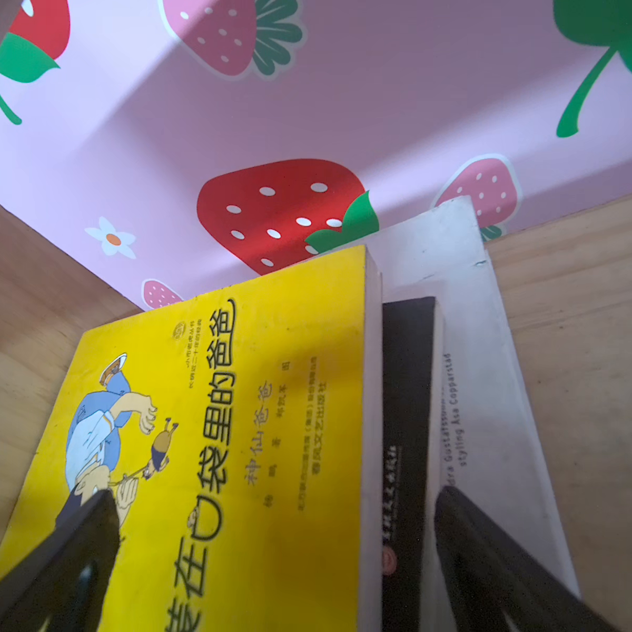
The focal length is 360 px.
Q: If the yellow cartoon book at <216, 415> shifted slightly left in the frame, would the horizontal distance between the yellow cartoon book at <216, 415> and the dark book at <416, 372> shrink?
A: no
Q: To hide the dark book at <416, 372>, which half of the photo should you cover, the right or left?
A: right
